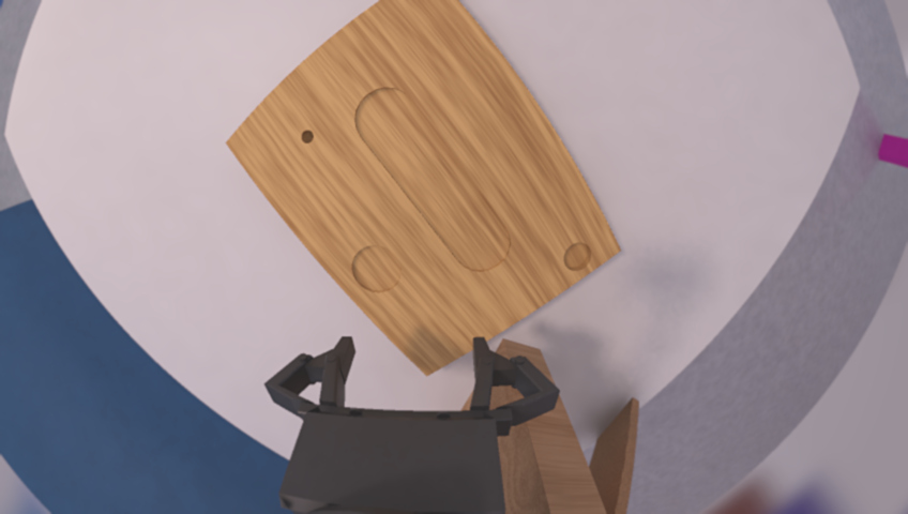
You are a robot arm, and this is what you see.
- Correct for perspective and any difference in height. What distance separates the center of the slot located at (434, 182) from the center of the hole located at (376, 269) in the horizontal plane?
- approx. 6.5 cm
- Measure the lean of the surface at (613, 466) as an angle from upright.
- approx. 35 deg
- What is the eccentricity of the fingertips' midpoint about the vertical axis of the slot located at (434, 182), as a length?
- approx. 7.7 cm
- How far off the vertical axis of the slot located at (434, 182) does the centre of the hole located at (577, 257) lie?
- approx. 10.2 cm
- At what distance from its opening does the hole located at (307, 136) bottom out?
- approx. 0.7 cm
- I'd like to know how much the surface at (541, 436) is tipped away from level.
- approx. 90 deg
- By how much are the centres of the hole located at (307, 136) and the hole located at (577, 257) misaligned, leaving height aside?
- approx. 18.3 cm
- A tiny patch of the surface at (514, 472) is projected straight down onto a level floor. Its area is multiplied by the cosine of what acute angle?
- approx. 90 deg
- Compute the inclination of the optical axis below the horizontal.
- approx. 70 deg
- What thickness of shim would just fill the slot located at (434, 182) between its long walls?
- approx. 3.6 cm
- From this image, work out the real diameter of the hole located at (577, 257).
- approx. 2.0 cm
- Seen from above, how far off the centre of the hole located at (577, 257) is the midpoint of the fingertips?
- approx. 10.7 cm
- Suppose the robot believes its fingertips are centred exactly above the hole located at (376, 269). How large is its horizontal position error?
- approx. 3.4 cm
